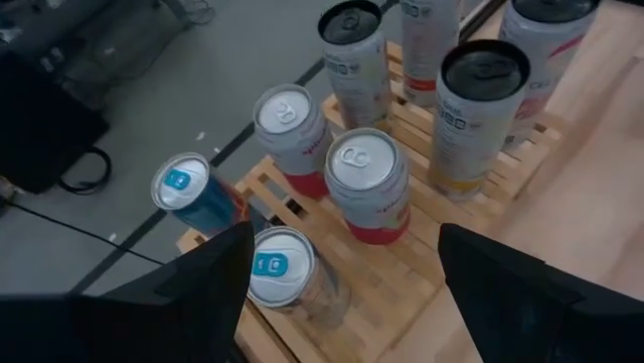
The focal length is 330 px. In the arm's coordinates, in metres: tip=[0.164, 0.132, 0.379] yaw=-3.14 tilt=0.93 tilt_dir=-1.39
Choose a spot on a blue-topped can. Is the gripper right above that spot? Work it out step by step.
Blue-topped can: pixel (285, 272)
Going straight down, the gripper lands at: (393, 335)
Error right in the image: about -0.058 m
Error up in the image: about 0.021 m
Image right, in the arm's axes = (cos(yaw), sin(yaw)) = (cos(-3.14), sin(-3.14)) = (-1.000, -0.002)
Image up, in the arm's axes = (-sin(yaw), cos(yaw)) = (0.002, -1.000)
Move = error right * image right + error up * image up = -0.058 * (-1.000, -0.002) + 0.021 * (0.002, -1.000) = (0.058, -0.021) m
New position = tip + move = (0.164, 0.132) + (0.058, -0.021) = (0.222, 0.111) m
Distance to move = sqrt(0.058^2 + (-0.021)^2) = 0.062 m
Lined up (within 0.02 m)? 0.062 >= 0.02, so no
